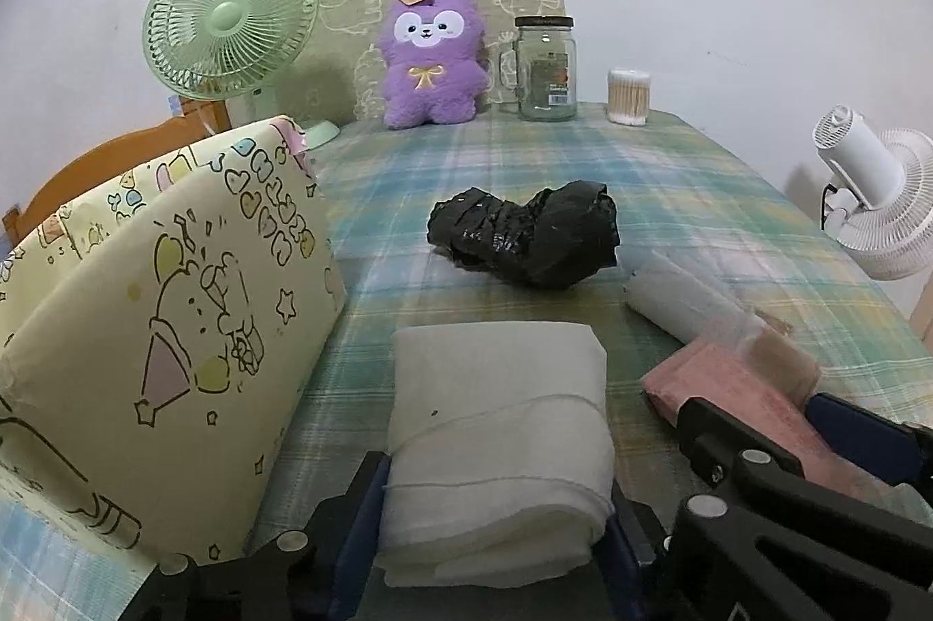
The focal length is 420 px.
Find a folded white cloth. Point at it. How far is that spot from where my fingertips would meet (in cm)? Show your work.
Where the fingertips would meet: pixel (480, 463), depth ≈ 13.1 cm
Folded white cloth: pixel (497, 422), depth ≈ 9.7 cm
Forward = object depth − fingertip depth = 9.7 − 13.1 = -3.4 cm
Right of the fingertips ≈ 0.4 cm
Down from the fingertips ≈ -1.9 cm
Total distance = √(forward² + right² + down²) = √((-3.4)² + 0.4² + (-1.9)²) = 3.9 cm
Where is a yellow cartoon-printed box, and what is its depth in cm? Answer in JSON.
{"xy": [157, 321], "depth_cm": 7.6}
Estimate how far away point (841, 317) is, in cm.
16.9
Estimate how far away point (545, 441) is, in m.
0.09
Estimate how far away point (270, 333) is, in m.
0.13
